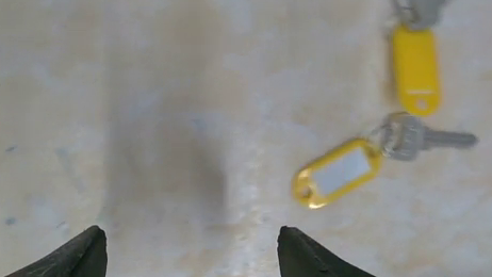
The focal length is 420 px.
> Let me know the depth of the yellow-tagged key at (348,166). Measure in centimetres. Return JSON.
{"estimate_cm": 21.6}
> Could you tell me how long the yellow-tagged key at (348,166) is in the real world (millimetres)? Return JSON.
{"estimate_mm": 50}
